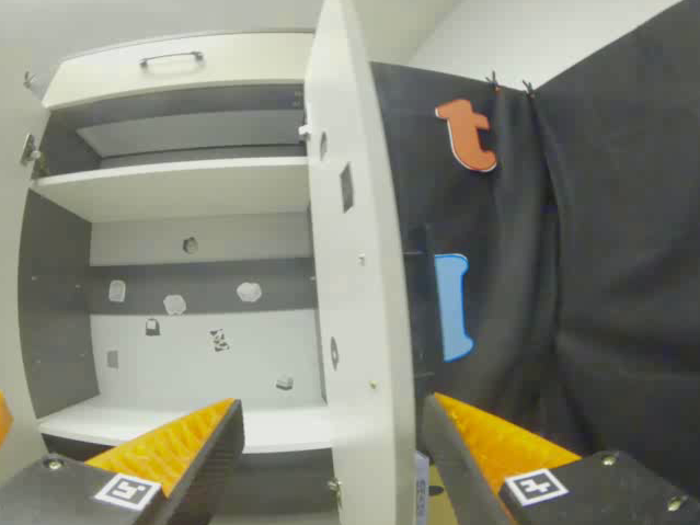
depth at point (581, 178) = 86 centimetres
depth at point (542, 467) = 8 centimetres
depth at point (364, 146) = 22 centimetres
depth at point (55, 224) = 47 centimetres
